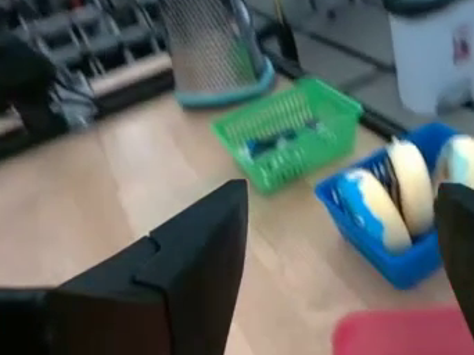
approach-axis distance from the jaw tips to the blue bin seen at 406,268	18.1 centimeters.
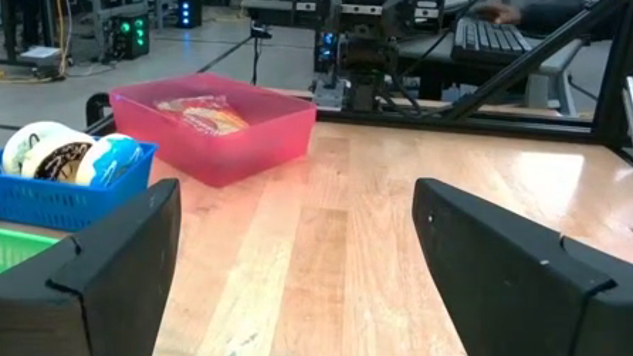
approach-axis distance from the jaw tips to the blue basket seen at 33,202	26.6 centimeters.
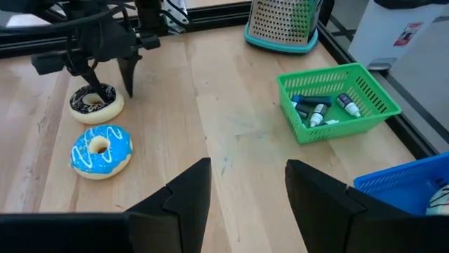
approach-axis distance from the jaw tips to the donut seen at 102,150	19.8 centimeters.
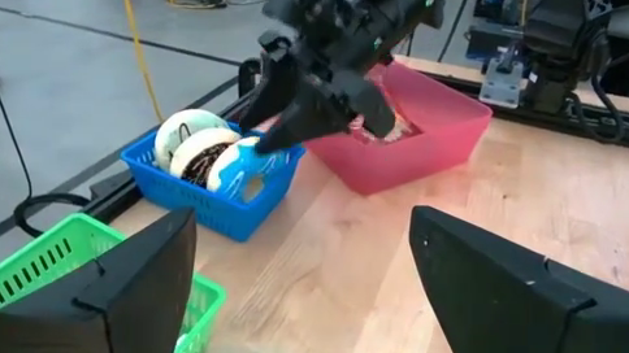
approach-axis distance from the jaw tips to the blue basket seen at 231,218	22.7 centimeters.
